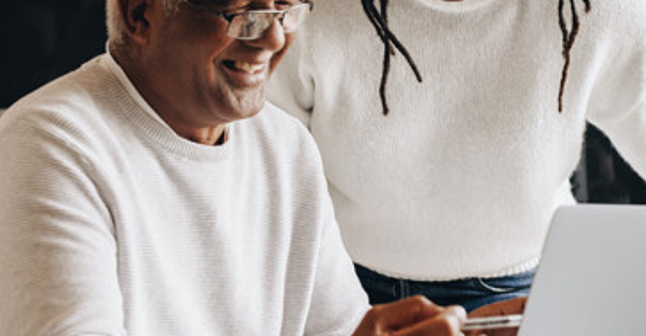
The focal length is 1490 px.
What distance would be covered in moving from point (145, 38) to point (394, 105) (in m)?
0.44

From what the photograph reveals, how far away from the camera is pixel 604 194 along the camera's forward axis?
8.51ft

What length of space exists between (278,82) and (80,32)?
2128 mm

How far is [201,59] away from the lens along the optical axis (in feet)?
4.18

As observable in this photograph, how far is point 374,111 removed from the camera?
5.49 ft

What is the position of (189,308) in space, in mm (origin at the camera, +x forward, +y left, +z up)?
(1263, 112, -118)

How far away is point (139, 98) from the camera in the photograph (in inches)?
50.4

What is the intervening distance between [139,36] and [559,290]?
49 centimetres

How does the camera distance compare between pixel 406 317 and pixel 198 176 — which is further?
pixel 198 176

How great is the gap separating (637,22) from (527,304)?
0.80 m

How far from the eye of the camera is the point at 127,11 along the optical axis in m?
1.30

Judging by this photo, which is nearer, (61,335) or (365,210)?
(61,335)

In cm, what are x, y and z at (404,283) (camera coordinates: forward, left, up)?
(171, -9, -13)

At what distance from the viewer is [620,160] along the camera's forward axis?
8.46ft

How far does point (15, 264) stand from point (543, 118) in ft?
2.53

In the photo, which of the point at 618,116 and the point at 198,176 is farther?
the point at 618,116

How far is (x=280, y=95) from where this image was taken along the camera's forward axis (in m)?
1.67

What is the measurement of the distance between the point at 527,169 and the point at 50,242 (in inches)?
29.1

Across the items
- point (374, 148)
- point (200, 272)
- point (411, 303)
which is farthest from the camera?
point (374, 148)

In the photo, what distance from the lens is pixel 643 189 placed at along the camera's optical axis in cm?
256

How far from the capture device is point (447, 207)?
1.69m

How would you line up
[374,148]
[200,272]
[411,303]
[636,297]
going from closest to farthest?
[411,303]
[636,297]
[200,272]
[374,148]

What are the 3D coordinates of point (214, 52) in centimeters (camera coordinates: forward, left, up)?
(127, 9, 10)
